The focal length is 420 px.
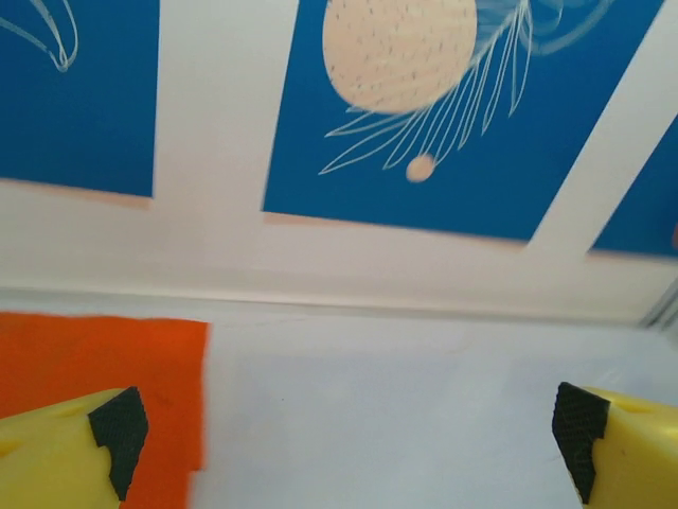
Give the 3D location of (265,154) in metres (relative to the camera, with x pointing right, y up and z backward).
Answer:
(-0.084, 0.113, -0.474)

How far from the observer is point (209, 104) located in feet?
1.42

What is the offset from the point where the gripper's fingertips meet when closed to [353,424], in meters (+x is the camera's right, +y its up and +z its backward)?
(0.013, -0.144, -0.342)

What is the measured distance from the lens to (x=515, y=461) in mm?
447

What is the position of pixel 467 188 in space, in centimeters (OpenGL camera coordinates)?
(17.3, 8.9, -56.2)

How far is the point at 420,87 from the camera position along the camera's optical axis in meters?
0.47

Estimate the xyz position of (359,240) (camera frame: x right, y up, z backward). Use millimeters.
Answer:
(27, 19, -568)

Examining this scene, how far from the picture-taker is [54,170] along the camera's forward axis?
1.419 ft

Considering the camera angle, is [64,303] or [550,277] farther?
[550,277]

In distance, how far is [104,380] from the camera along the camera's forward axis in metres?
0.36

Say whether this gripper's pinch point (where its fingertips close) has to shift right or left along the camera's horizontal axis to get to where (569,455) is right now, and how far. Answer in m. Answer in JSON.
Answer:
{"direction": "right", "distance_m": 0.048}

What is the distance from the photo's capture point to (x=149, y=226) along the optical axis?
1.607 ft

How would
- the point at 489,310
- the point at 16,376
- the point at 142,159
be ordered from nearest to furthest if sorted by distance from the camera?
the point at 16,376
the point at 142,159
the point at 489,310

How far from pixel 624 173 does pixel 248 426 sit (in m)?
0.62

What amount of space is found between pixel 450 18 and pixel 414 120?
0.11m

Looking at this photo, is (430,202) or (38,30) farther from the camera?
(430,202)

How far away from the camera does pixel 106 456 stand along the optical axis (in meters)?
0.08

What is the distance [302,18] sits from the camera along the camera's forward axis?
0.41 metres

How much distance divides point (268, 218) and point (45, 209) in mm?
244

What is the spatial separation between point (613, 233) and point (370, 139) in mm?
464

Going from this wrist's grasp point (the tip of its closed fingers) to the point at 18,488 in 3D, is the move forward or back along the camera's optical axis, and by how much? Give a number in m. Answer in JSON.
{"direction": "back", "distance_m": 0.032}

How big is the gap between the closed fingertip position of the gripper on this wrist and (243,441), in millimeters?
338

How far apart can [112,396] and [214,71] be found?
1.316 ft

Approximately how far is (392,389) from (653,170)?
51.6 cm

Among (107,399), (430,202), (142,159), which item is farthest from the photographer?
(430,202)

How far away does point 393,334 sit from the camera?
0.58 m

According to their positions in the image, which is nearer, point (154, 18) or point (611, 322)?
point (154, 18)
